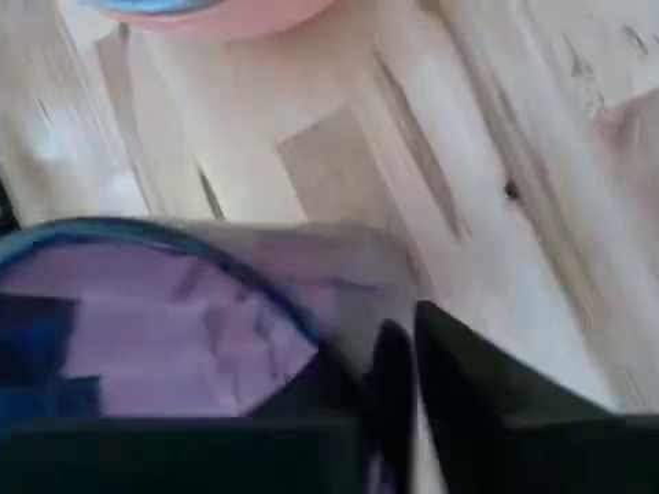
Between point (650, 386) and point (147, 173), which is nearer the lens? Point (650, 386).
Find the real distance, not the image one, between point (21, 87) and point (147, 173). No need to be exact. 11 cm.
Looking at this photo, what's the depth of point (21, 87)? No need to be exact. 28 cm.
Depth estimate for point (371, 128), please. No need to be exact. 21 cm.
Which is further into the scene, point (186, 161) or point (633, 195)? Point (186, 161).
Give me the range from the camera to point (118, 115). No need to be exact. 26 cm.
